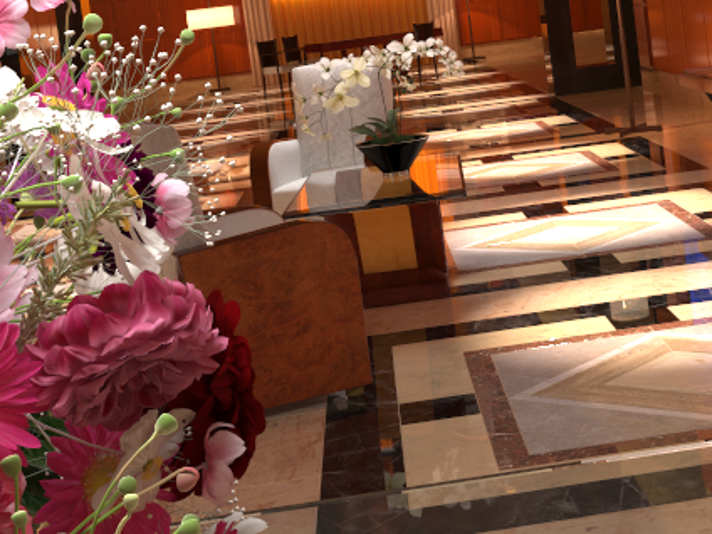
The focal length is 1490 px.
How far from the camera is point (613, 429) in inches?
166

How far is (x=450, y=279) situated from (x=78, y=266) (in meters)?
5.95

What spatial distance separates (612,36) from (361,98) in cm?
859

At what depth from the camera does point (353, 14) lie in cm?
2728

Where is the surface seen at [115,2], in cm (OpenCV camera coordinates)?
(-440, -483, 2737)

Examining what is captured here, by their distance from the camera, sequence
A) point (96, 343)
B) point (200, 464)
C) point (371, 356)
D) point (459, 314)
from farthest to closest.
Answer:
point (459, 314), point (371, 356), point (200, 464), point (96, 343)

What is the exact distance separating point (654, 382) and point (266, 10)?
23.3 m

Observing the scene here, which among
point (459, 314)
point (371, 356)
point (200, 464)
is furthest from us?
point (459, 314)

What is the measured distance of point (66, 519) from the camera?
802 mm

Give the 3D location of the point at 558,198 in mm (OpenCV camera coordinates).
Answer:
(1176, -389, 8639)

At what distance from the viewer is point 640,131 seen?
37.8ft

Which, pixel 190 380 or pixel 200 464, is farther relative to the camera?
pixel 200 464

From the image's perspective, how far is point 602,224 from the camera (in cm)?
758

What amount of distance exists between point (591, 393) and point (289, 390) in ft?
3.13

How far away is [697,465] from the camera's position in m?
1.57

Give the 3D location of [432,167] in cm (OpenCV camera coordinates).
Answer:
(35, -45, 678)

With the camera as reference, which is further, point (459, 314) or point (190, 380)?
point (459, 314)

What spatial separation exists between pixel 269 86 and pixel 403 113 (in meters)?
10.4

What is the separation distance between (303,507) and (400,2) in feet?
85.8

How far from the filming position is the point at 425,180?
6323mm

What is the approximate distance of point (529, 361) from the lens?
508 cm

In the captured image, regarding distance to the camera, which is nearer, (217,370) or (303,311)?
(217,370)

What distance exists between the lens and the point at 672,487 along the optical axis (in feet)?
4.99
